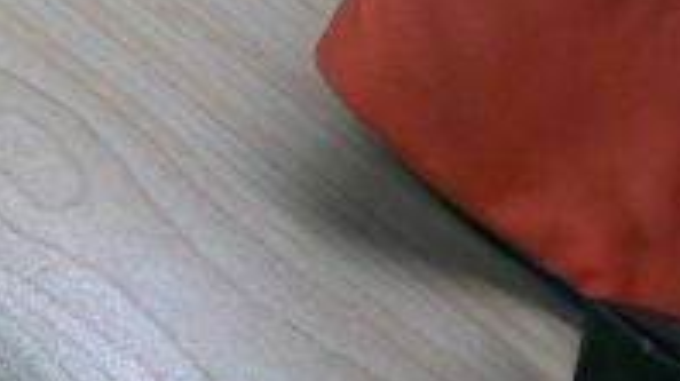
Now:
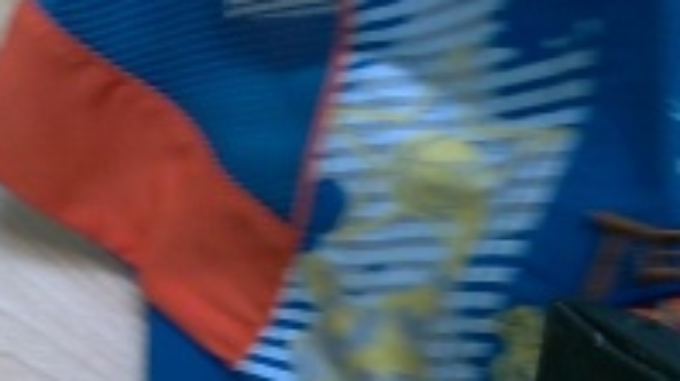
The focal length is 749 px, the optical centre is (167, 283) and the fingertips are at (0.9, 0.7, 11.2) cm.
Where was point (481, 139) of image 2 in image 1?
out of view
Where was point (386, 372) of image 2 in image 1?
out of view
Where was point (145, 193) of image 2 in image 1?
[658, 177]
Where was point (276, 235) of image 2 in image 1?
out of view
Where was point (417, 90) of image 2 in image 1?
out of view
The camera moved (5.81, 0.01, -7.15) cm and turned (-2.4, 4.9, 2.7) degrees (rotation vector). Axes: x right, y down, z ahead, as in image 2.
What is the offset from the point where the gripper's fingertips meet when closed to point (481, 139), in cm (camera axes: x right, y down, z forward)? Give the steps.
In image 1: out of view, so can't triangulate
Estimated depth ≈ 11.9 cm
Right of the camera = (x − centre x) × depth / focal length = (481 − 167) × 11.9 / 749 = 5.0 cm
Down from the camera = (y − centre y) × depth / focal length = (139 − 283) × 11.9 / 749 = -2.3 cm
Offset = (right, down, depth) − fingertips = (5.0, -2.3, 11.9) − (0.9, 0.7, 11.2) = (4.1, -3.0, 0.7) cm
Between the fingers? no
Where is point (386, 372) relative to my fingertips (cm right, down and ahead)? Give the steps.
In image 1: out of view, so can't triangulate
Estimated depth ≈ 13.0 cm
Right of the camera = (x − centre x) × depth / focal length = (386 − 167) × 13.0 / 749 = 3.8 cm
Down from the camera = (y − centre y) × depth / focal length = (372 − 283) × 13.0 / 749 = 1.5 cm
Offset = (right, down, depth) − fingertips = (3.8, 1.5, 13.0) − (0.9, 0.7, 11.2) = (2.9, 0.8, 1.8) cm
Between the fingers? maybe
